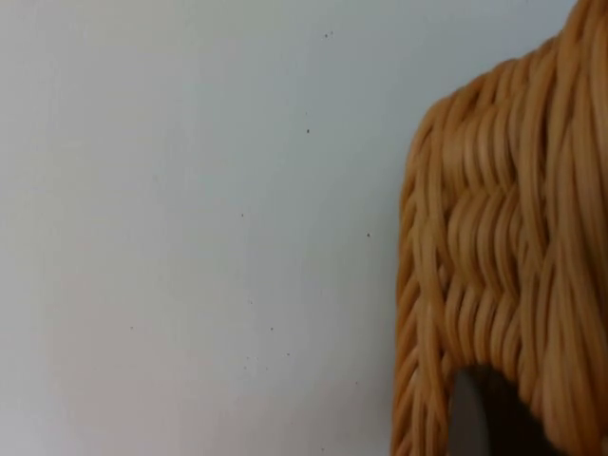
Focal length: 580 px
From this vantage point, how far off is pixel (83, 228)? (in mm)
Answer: Roughly 176 millimeters.
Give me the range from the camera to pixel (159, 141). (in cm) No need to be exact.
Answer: Around 19 centimeters.
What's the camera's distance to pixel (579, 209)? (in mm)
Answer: I'd say 84 millimeters.
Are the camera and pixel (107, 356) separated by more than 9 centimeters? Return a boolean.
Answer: true
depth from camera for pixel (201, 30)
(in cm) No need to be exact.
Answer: It's roughly 20 centimeters from the lens.
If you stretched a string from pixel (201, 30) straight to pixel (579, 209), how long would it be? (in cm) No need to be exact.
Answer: They're about 15 centimeters apart.
